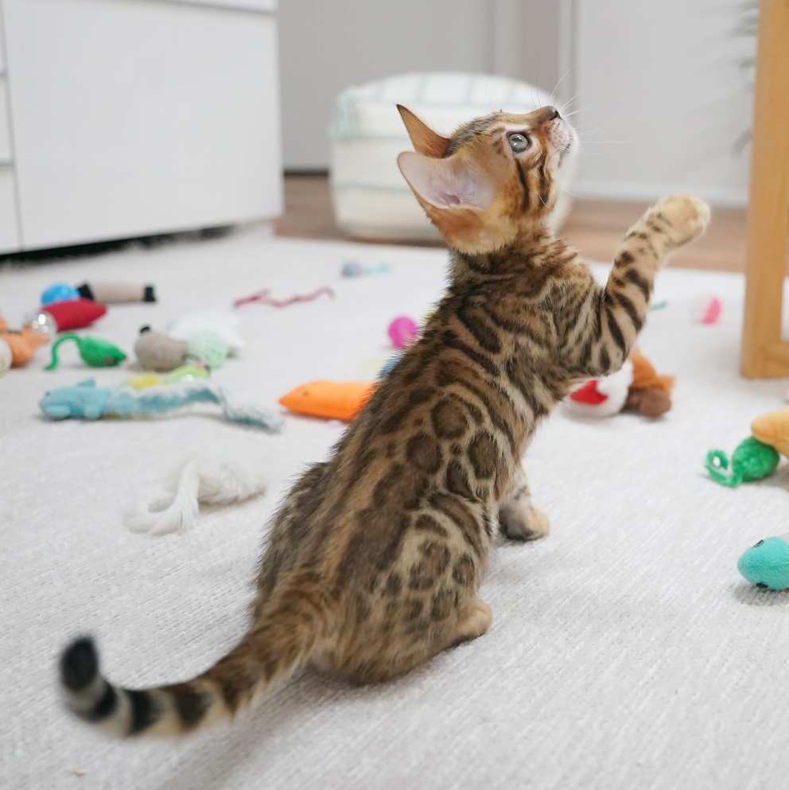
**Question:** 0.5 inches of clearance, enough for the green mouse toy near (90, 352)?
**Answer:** No

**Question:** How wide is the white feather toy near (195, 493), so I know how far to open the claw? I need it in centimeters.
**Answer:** Around 4.8 centimeters

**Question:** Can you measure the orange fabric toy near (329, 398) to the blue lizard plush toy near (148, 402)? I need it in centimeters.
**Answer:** Around 17.3 centimeters

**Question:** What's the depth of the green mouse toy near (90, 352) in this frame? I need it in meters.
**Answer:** Around 1.542 meters

